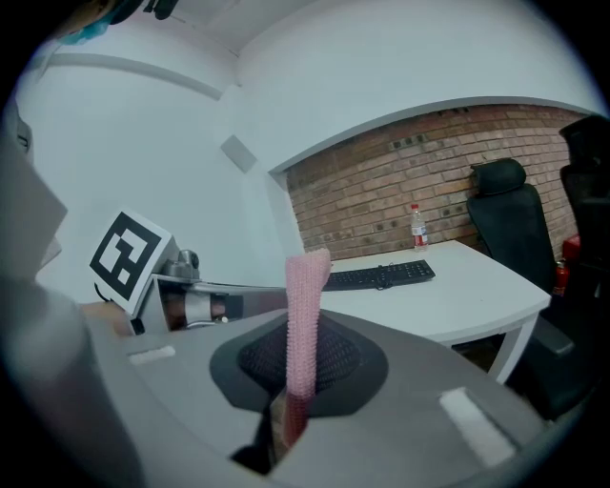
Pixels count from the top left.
Who's farther from the camera here, the pink terry cloth at (305, 306) or the spot at (273, 145)?
The spot at (273, 145)

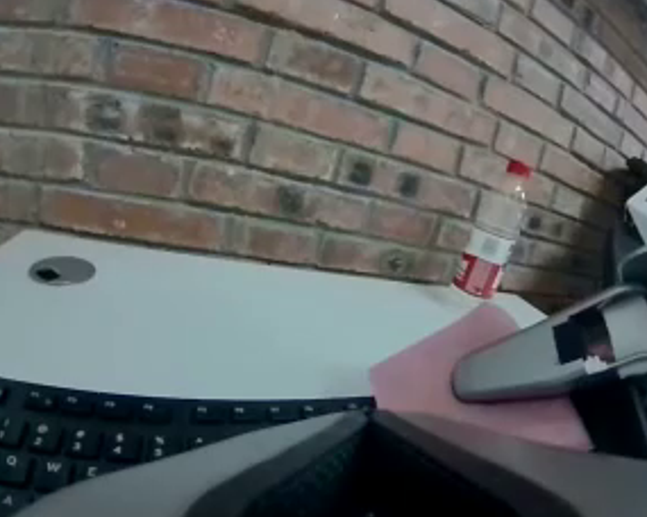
Who's farther from the camera here, the keyboard at (78, 445) or the cloth at (412, 375)?
The cloth

